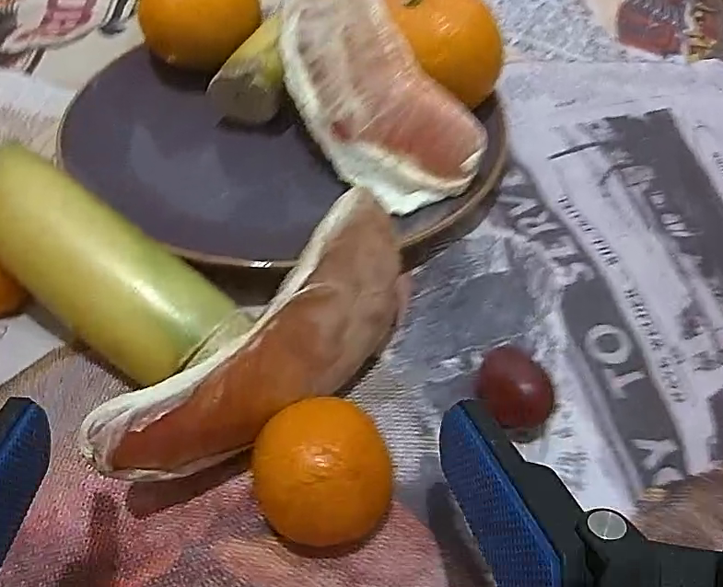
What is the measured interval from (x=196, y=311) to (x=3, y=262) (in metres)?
0.070

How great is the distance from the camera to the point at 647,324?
0.183 m

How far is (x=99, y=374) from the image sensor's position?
16.2 centimetres

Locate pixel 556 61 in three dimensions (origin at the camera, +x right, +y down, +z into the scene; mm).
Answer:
(114, -125, 288)

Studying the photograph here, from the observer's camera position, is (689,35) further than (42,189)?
Yes

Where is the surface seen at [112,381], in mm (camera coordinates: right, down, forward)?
(-74, 28, 160)

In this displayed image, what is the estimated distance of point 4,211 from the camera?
14.6 centimetres

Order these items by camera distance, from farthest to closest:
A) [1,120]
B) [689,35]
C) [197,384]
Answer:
[689,35] > [1,120] > [197,384]

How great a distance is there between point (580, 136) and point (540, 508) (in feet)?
0.668

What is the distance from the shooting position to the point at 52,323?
17.4 centimetres

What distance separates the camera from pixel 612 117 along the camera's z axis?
0.841 ft

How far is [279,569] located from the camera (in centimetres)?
12.9

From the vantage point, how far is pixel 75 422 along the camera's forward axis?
150 mm

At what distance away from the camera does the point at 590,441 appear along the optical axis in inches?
6.14

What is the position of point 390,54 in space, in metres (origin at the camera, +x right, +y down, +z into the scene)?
(0.013, -0.089, 0.202)

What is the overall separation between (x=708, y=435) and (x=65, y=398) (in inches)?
8.24

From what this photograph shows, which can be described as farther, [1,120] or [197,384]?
[1,120]

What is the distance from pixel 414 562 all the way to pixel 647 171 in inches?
7.67

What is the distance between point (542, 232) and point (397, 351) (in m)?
0.077

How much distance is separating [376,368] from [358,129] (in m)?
0.091

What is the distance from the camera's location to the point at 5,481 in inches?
3.19

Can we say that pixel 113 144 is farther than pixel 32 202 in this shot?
Yes

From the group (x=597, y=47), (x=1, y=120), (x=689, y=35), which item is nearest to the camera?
(x=1, y=120)
